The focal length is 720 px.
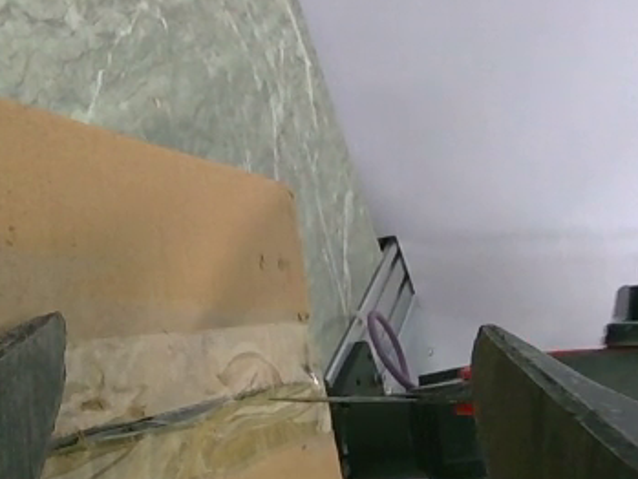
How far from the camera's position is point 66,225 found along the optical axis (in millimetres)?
171

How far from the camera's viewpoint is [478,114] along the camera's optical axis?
0.707 meters

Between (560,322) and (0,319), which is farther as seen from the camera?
(560,322)

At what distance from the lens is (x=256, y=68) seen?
55.1 cm

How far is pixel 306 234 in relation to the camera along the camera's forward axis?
0.571m

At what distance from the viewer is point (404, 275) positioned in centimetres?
79.4

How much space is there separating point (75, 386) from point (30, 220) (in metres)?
0.040

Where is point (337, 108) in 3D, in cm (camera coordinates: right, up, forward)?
(1.8, 13.4, 74.0)

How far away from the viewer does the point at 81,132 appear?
0.184 metres

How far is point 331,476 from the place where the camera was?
27.8cm

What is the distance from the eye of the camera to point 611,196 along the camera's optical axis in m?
0.702

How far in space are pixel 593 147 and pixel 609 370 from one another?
0.557m

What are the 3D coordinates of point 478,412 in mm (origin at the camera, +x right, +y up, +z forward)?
(32, -34, 143)

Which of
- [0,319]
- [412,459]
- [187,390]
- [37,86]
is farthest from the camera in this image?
[412,459]

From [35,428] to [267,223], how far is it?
14.7 centimetres

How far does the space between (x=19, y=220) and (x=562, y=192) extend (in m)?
0.637

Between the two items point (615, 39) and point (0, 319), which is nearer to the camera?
point (0, 319)

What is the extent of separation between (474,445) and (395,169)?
0.357 m

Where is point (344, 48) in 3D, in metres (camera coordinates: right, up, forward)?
(0.025, 0.190, 0.716)

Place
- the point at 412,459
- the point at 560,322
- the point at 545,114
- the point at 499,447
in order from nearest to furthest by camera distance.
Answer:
the point at 499,447, the point at 412,459, the point at 545,114, the point at 560,322

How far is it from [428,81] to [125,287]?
0.568 metres

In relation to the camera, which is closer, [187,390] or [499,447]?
[499,447]

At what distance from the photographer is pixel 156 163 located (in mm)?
212
